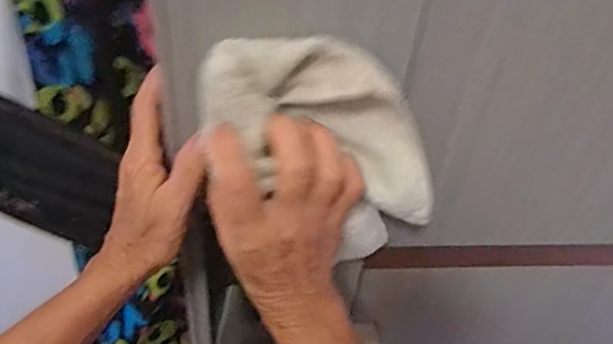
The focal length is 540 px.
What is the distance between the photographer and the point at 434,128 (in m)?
0.368

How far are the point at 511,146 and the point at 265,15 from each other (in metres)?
0.206

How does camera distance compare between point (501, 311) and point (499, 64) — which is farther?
point (501, 311)

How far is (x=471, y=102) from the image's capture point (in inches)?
14.12

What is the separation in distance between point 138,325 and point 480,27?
0.471 m

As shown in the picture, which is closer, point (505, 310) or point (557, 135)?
point (557, 135)

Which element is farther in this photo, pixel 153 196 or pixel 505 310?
pixel 505 310

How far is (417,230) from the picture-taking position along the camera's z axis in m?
0.438

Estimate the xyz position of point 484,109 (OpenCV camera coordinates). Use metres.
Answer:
(0.121, -0.042, 0.365)

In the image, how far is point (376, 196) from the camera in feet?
1.187

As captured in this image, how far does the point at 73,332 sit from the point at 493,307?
843mm

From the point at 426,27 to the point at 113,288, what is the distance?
0.825 ft

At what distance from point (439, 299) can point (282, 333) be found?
29.61 inches

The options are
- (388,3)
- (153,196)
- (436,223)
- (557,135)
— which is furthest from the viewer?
(436,223)

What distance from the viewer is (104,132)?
461 mm

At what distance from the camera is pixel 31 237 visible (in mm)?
815

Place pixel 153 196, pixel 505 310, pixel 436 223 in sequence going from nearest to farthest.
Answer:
pixel 153 196 < pixel 436 223 < pixel 505 310

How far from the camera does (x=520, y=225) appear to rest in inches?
17.98

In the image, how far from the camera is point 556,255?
1.592ft

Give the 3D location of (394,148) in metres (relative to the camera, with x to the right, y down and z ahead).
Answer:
(0.058, -0.016, 0.351)

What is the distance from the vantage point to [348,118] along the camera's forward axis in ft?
1.134

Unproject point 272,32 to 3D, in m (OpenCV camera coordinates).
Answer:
(-0.019, -0.081, 0.310)

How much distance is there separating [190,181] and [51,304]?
11.7 centimetres
